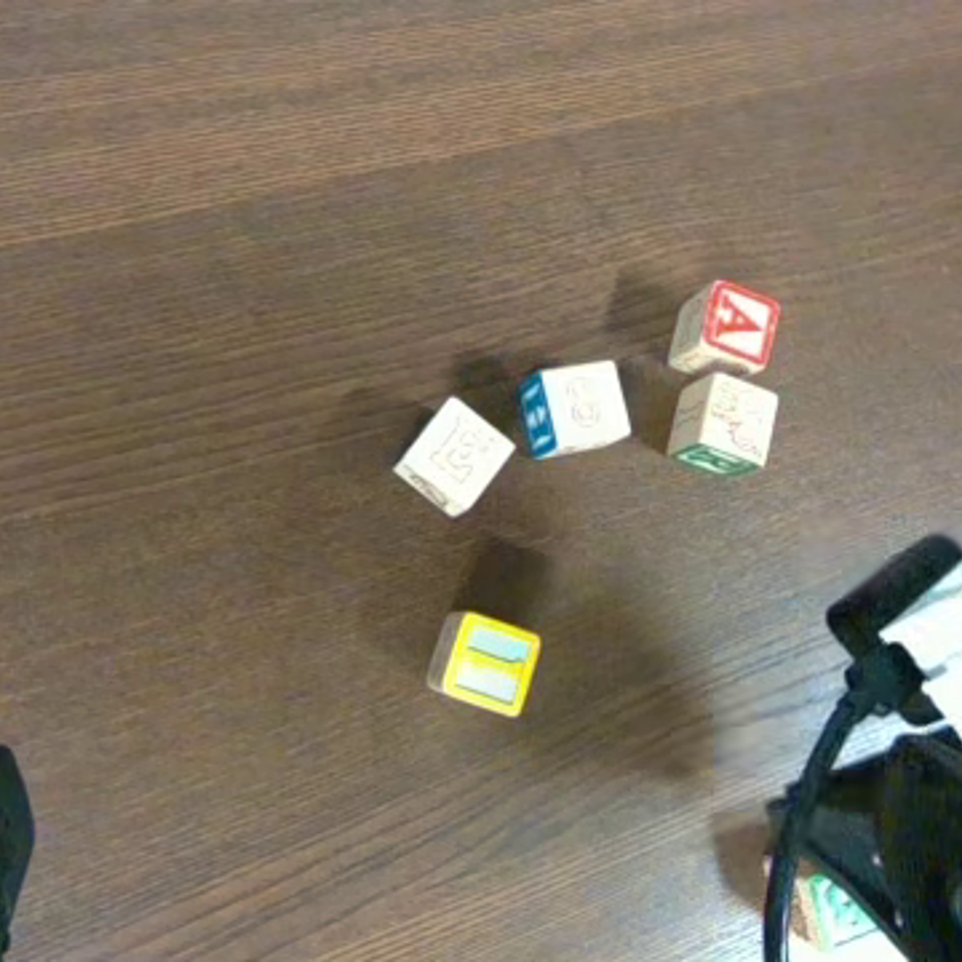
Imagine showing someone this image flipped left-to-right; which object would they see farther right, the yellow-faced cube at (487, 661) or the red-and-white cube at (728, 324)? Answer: the yellow-faced cube
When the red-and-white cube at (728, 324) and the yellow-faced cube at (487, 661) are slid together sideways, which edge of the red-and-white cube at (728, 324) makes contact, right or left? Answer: left
